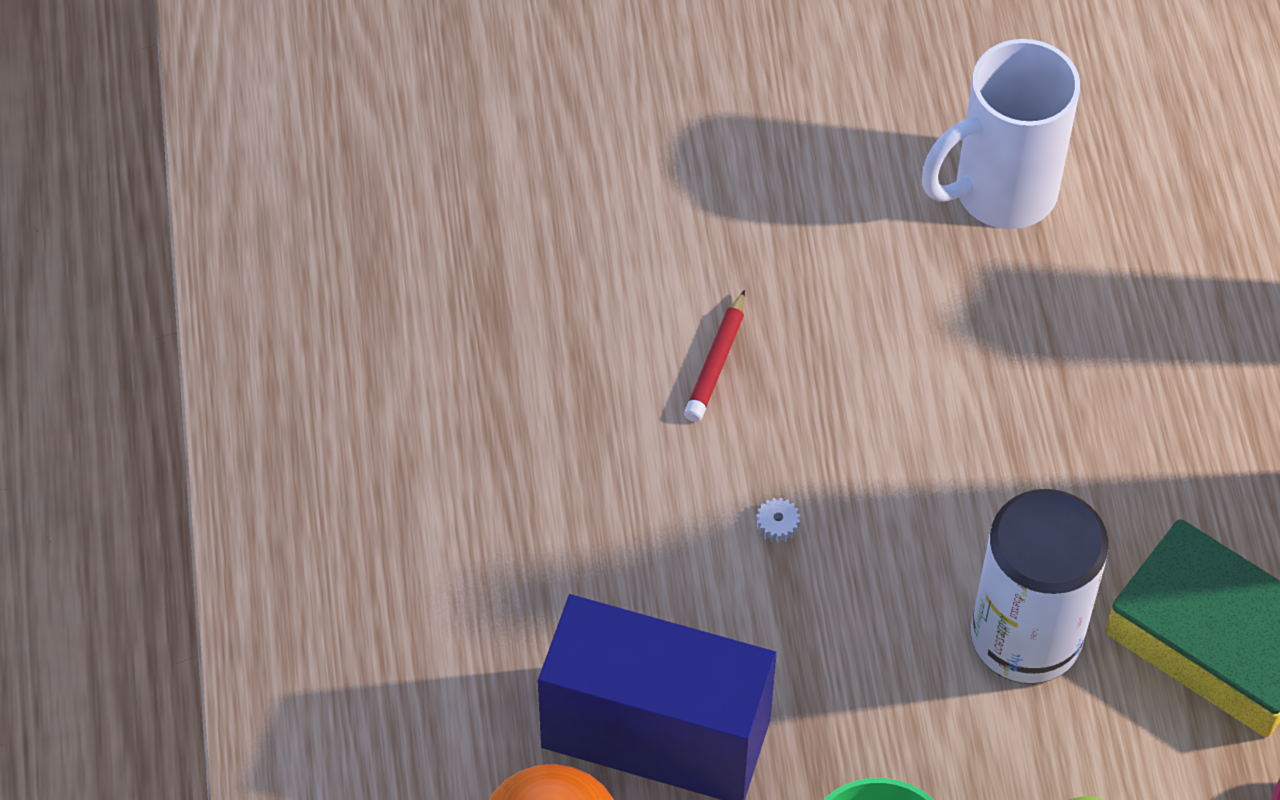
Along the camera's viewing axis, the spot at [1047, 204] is 6.6 feet out.
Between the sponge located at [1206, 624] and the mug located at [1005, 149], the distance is 1.1 feet.
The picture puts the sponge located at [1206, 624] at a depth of 6.0 feet.
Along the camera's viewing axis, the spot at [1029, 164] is 6.4 feet out.
